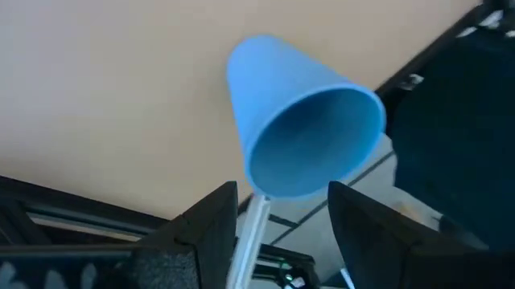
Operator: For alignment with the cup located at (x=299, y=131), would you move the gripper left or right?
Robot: right
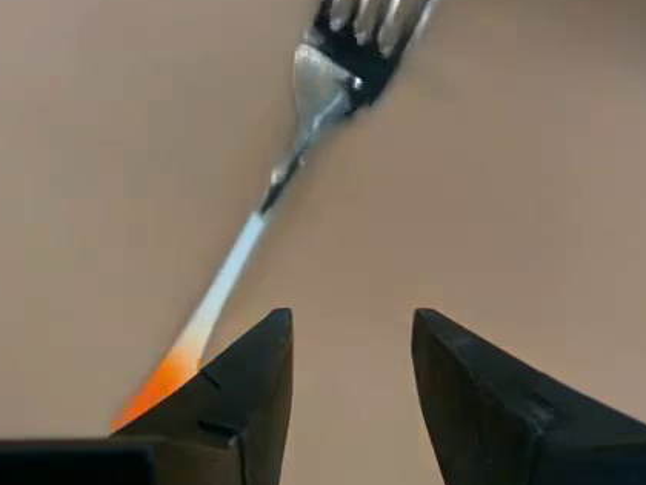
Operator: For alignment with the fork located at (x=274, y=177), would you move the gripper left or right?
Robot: left
